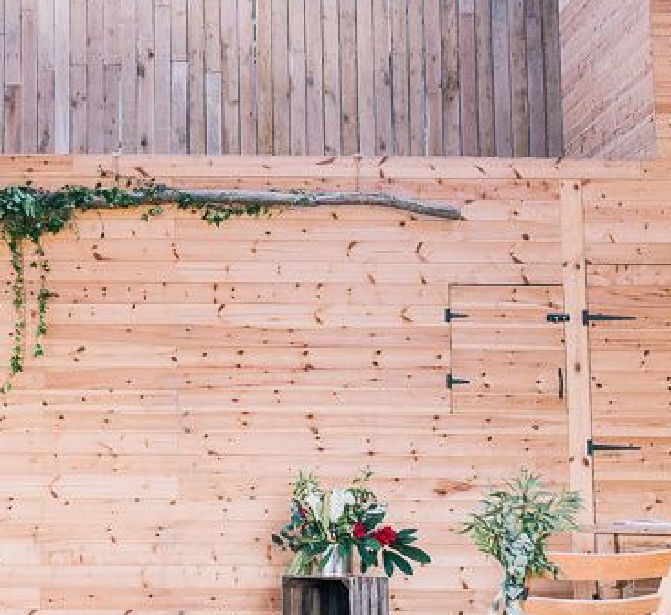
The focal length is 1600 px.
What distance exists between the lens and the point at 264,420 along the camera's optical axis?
30.4ft

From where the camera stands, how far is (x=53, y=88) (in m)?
13.2

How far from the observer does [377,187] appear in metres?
9.44

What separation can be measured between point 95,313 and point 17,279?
497 millimetres

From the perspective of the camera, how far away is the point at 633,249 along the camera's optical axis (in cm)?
945

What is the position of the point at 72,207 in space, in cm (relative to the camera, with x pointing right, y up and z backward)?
(-153, 58, -924)

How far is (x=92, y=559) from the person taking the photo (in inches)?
359

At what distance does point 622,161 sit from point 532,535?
4.86 meters

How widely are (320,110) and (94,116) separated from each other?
1.89m

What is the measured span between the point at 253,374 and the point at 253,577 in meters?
1.16

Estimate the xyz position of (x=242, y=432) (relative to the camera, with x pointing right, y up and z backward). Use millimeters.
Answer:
(-539, -722, -9251)

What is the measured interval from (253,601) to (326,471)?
0.84 metres

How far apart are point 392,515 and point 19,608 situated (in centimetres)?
218

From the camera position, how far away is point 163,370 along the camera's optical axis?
30.4 feet

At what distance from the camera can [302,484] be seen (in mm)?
8963

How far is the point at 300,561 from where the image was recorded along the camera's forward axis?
28.8ft

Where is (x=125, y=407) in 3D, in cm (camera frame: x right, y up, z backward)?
(-121, -57, -922)

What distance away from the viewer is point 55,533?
910 cm

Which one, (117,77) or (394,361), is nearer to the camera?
(394,361)

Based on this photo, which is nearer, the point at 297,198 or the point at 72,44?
the point at 297,198
